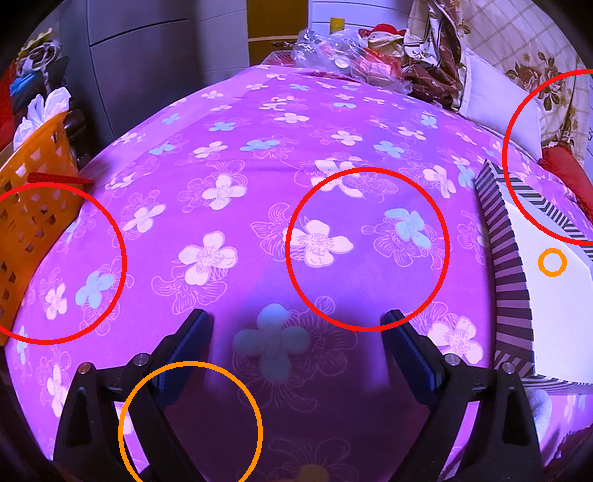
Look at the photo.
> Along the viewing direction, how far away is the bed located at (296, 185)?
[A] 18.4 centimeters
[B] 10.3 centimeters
[A]
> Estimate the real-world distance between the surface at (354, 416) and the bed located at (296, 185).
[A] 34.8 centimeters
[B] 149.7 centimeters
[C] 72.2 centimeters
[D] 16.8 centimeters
[D]
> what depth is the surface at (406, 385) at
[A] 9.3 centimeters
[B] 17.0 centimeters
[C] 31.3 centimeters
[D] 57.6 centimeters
[A]
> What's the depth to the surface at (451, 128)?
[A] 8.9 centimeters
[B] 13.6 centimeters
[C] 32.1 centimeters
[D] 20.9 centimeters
[C]
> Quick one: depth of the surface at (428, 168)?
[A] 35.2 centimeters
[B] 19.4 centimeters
[B]
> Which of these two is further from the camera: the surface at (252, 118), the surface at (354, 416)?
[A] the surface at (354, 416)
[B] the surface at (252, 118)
[B]
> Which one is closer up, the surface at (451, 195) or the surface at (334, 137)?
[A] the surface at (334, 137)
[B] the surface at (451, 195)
[B]
